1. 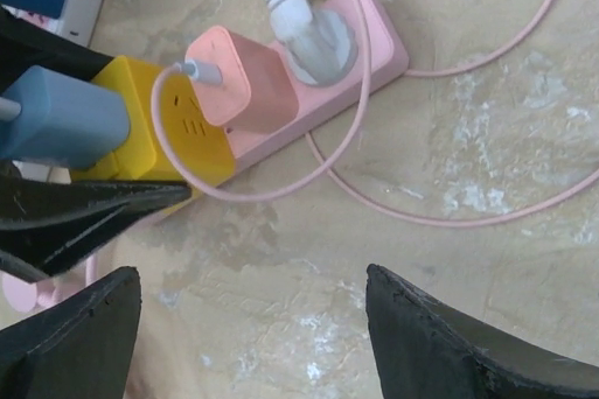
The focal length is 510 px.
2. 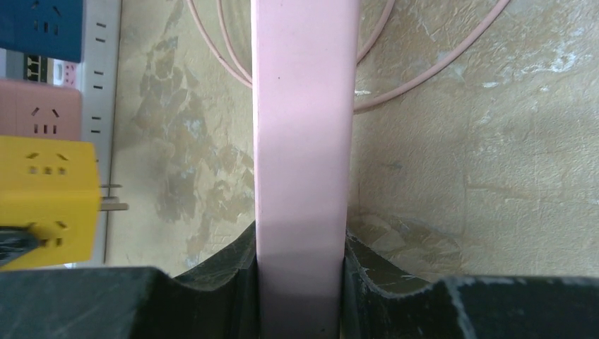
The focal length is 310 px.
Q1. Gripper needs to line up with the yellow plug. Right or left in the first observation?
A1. Left.

